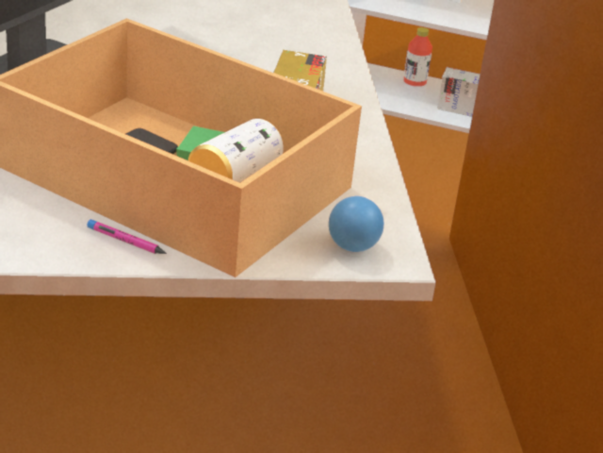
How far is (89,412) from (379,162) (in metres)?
0.784

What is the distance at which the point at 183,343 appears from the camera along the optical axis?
2.254 metres

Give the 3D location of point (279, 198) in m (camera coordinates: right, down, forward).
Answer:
(-0.026, -0.032, 1.379)

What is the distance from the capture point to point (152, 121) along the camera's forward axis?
1641 millimetres

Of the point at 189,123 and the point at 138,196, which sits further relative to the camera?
the point at 189,123

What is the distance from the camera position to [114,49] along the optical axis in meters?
1.627

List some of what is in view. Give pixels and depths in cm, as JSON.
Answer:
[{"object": "can", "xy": [240, 150], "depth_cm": 143.1}, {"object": "marker", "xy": [124, 237], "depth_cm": 138.9}]

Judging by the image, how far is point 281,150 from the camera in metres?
1.498

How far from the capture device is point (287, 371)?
7.265 ft

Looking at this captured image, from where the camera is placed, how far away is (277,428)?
6.832 ft

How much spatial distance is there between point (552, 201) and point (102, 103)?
773 mm

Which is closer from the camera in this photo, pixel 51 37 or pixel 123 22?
pixel 123 22

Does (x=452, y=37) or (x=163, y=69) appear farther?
(x=452, y=37)

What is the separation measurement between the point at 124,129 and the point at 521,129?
2.714 feet

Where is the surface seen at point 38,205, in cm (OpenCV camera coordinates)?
(-32.2, -2.6, 144.6)

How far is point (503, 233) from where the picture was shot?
2.233 m

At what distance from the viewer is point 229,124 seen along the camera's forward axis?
5.267 feet

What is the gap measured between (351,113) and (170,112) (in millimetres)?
315
